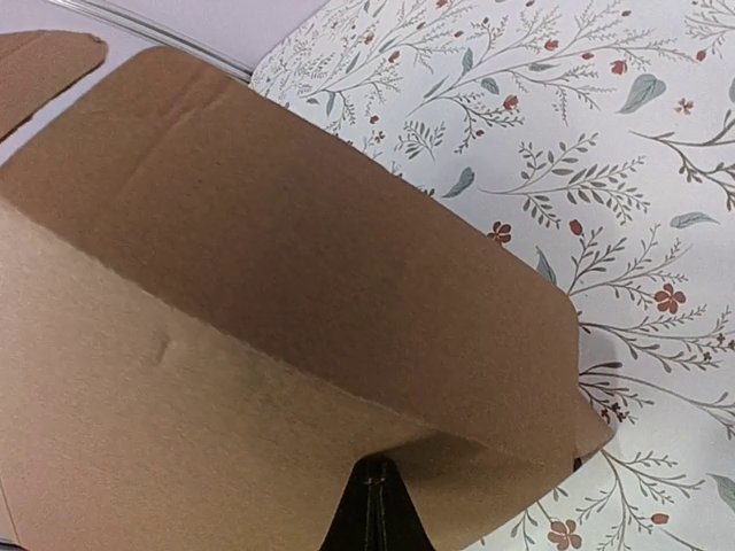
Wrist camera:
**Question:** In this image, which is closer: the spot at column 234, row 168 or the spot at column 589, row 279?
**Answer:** The spot at column 234, row 168.

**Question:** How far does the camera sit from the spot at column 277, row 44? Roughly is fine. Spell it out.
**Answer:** Sixty-five centimetres.

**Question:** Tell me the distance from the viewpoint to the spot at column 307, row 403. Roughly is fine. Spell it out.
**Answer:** Seven centimetres.

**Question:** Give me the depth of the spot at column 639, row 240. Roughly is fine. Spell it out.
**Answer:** Sixteen centimetres.

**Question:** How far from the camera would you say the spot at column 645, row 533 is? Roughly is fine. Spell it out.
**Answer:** Twelve centimetres.

